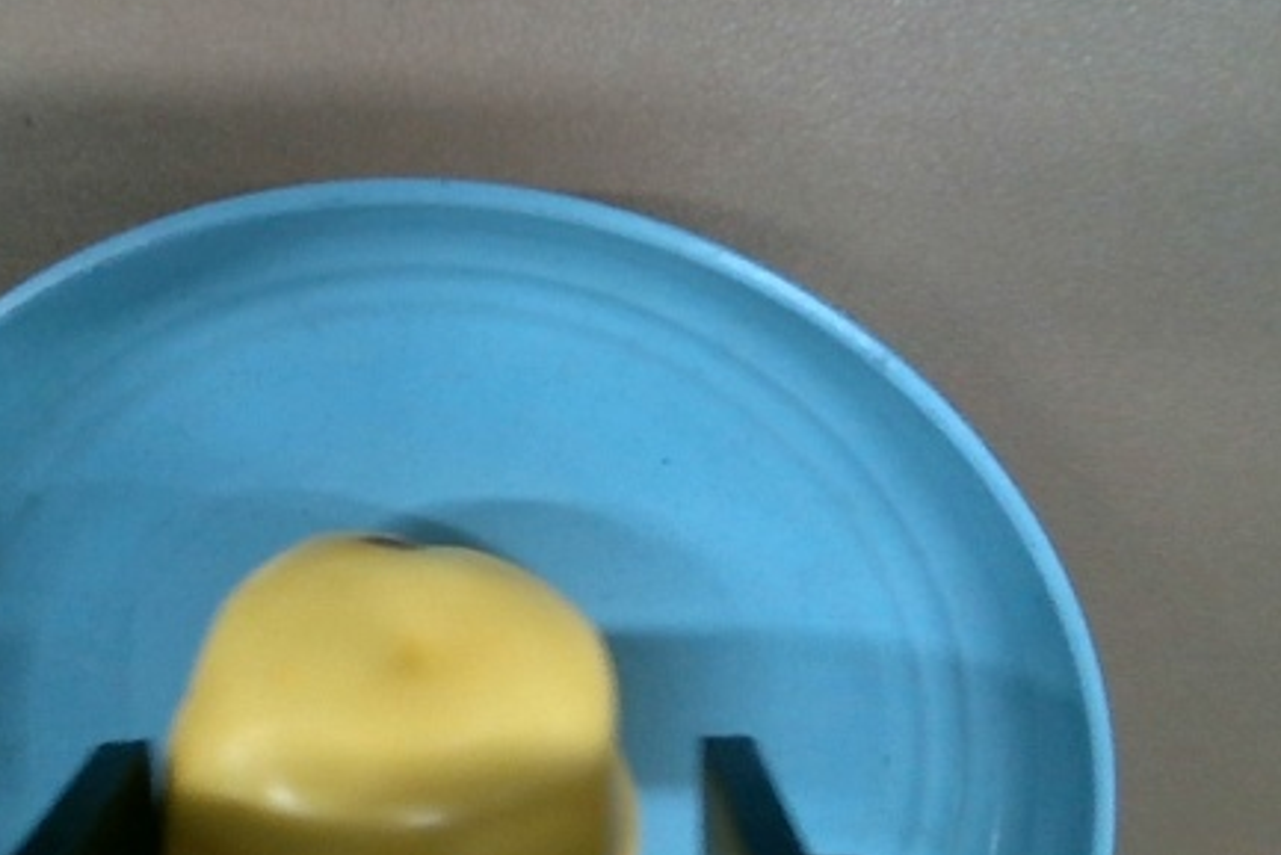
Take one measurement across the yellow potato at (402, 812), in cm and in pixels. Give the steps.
True span ≈ 6.1 cm
Edges: (167, 812), (634, 812)
Span in pixels = 634 - 167 = 467 px
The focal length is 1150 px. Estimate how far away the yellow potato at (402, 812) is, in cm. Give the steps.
Distance = focal length · true span / span in pixels = 1150 · 6.1 / 467 = 15.0 cm
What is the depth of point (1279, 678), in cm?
17.7
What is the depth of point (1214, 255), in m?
0.161
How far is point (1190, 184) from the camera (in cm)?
15.9
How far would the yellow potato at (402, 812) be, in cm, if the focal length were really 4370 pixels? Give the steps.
Distance = focal length · true span / span in pixels = 4370 · 6.1 / 467 = 57.1 cm
